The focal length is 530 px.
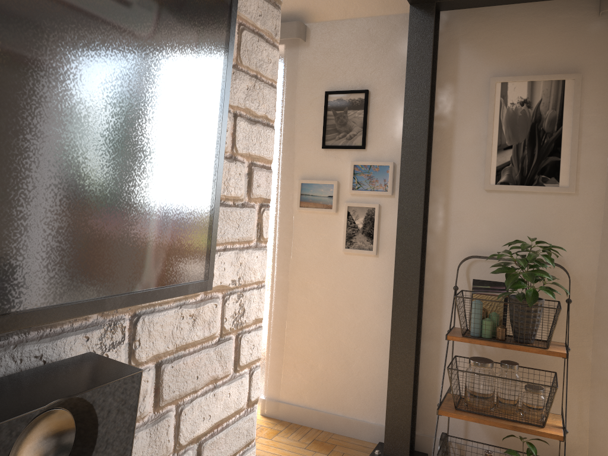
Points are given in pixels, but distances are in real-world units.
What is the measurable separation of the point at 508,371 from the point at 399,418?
0.67 meters

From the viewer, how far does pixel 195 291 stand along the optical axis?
643mm

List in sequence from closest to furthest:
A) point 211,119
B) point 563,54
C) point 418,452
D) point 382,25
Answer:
point 211,119 < point 563,54 < point 418,452 < point 382,25

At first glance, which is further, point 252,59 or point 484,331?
point 484,331

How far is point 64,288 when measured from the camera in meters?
0.46

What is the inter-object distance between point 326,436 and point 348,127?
1744 mm

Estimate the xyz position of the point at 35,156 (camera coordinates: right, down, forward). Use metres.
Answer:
(-0.22, -0.04, 0.43)

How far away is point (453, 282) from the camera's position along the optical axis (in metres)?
2.76

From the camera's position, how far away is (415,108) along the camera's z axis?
106 inches

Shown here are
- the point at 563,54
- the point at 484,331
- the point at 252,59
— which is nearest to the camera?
the point at 252,59

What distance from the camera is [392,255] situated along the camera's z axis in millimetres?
2894

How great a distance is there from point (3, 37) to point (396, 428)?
2.71 metres

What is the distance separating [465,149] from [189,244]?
236cm

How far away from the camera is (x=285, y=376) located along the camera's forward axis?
3140 millimetres

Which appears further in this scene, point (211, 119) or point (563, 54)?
point (563, 54)

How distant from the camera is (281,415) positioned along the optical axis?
10.3ft

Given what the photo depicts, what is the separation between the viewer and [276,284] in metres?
3.10

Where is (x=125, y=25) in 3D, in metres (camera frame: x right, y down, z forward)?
(-0.17, -0.17, 0.50)

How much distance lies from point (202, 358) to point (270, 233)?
7.88 feet

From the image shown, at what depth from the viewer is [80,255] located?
18.8 inches

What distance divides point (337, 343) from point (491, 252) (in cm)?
100

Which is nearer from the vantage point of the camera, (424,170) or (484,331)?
(484,331)

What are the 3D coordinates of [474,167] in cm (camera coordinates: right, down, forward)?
(88, -20, 273)
